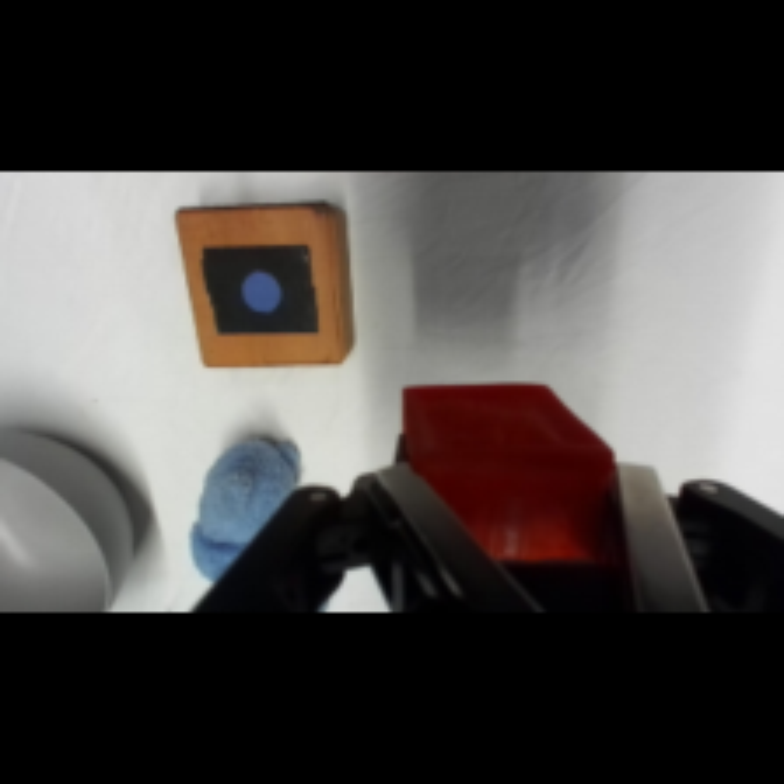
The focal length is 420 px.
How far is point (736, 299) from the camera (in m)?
0.254
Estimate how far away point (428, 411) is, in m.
0.139
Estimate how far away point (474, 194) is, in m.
0.247
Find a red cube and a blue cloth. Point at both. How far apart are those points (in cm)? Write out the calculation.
Red cube: at (509, 474), depth ≈ 11.1 cm
Blue cloth: at (243, 498), depth ≈ 25.1 cm
Difference in the image plane ≈ 12.6 cm
Depth difference = 25.1 - 11.1 = 14.0 cm
Total distance = sqrt(difference in the image plane^2 + depth difference^2) = sqrt(12.6^2 + 14.0^2) = 18.8 cm
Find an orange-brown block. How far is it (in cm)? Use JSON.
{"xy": [264, 285], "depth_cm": 23.6}
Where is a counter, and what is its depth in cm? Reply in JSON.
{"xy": [666, 299], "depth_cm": 25.7}
